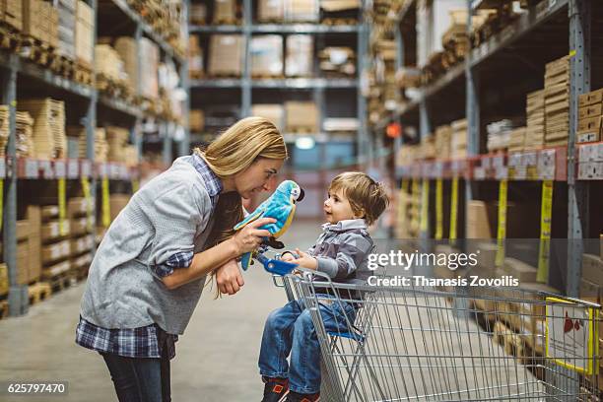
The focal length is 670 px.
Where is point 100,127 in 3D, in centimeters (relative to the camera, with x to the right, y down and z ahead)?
(-247, -90, 830)

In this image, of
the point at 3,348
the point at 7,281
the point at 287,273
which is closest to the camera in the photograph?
the point at 287,273

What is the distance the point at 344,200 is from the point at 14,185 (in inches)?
134

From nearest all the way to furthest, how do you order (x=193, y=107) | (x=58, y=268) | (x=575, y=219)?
1. (x=575, y=219)
2. (x=58, y=268)
3. (x=193, y=107)

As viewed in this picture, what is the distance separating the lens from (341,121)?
15.0 m

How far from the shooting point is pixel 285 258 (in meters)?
2.23

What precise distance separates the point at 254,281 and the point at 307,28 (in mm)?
8981

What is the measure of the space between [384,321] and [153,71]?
6682mm

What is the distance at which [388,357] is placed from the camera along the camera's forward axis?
2252 millimetres

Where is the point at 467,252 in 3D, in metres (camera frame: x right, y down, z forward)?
(0.85, 0.27, 3.46)

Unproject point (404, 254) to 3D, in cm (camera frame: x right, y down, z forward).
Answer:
(51, 27, 333)

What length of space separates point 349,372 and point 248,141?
851mm

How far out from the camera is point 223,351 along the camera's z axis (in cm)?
405

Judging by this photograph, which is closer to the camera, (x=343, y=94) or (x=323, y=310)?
(x=323, y=310)

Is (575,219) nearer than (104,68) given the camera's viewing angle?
Yes

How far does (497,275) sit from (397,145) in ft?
22.6

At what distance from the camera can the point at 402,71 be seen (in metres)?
8.53

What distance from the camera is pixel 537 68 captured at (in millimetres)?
5453

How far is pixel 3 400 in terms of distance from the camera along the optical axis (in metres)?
2.87

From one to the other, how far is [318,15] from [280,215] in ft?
42.1

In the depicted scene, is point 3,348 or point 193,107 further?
point 193,107

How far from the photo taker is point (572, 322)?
110 inches

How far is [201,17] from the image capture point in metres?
14.0
